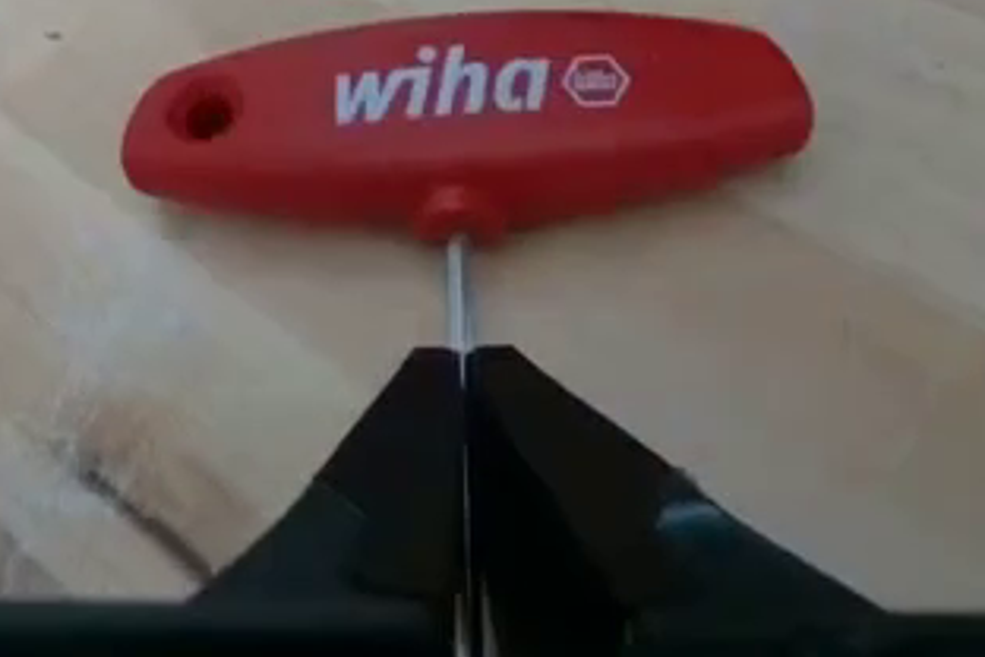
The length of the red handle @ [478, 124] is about 6.5 centimetres.
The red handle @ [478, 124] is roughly 2.2 centimetres across.
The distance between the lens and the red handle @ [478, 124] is 9.6 centimetres.
